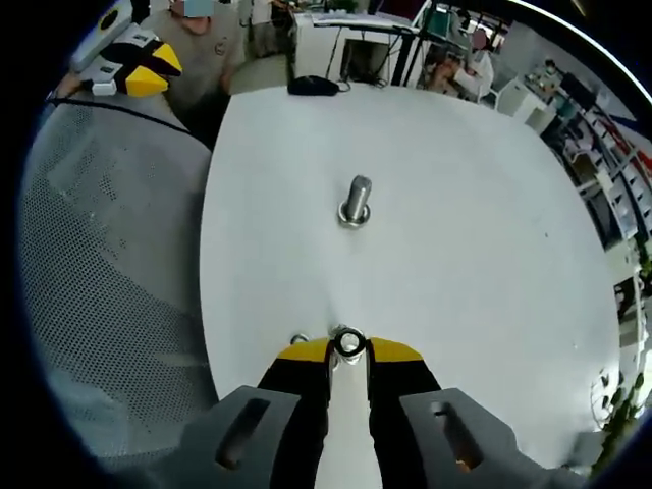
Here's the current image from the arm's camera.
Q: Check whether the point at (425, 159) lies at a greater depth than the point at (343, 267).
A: yes
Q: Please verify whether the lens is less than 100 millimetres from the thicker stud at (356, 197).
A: no
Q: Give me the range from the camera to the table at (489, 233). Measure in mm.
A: 282 millimetres
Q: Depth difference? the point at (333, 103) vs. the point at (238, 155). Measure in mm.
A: 88 millimetres
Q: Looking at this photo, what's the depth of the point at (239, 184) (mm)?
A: 269 millimetres
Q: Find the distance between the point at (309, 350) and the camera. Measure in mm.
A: 94 millimetres
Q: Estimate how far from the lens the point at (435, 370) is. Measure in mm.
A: 195 millimetres
